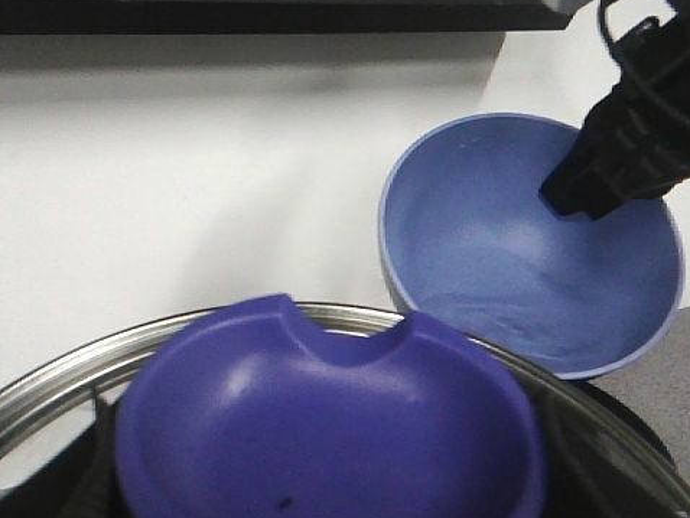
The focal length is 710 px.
the point at (456, 110) depth (from camera) (inches)	22.3
the point at (124, 25) depth (from camera) (inches)	14.6
the point at (402, 515) depth (from camera) (inches)	4.1
the point at (417, 225) depth (from camera) (inches)	14.9
the point at (290, 465) depth (from camera) (inches)	4.3
the point at (212, 163) depth (from camera) (inches)	19.2
